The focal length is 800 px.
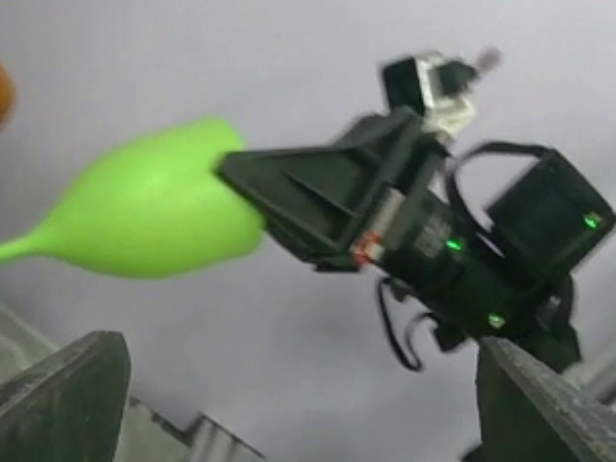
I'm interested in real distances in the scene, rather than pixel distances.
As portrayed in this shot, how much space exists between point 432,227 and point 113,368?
34.3 centimetres

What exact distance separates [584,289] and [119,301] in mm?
525

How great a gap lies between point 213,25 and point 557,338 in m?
0.469

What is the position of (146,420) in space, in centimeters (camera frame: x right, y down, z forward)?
(-17.7, 20.8, 87.8)

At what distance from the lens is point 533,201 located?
47.7 centimetres

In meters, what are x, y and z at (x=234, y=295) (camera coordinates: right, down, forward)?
(-0.080, 0.071, 0.884)

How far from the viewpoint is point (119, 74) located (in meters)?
0.820

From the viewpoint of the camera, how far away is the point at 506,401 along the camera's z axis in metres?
0.120

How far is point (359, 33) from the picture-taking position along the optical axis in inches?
31.59

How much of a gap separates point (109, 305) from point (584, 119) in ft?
1.815

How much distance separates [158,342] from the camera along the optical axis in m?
0.913

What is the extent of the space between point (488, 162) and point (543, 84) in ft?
0.321

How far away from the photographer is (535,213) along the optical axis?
47.7 centimetres

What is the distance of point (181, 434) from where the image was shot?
0.920 meters

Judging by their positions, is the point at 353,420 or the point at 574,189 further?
the point at 353,420

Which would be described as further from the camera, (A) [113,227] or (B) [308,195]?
(B) [308,195]

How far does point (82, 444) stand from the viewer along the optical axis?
0.123 meters

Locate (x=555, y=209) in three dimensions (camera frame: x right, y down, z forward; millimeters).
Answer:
(147, -13, 472)

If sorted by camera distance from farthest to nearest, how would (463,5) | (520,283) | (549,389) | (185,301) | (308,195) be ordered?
(185,301)
(463,5)
(520,283)
(308,195)
(549,389)

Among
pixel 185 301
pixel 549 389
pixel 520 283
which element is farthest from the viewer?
pixel 185 301

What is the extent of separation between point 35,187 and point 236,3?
29.1 centimetres

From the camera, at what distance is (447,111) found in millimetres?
498

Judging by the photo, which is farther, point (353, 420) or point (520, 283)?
point (353, 420)
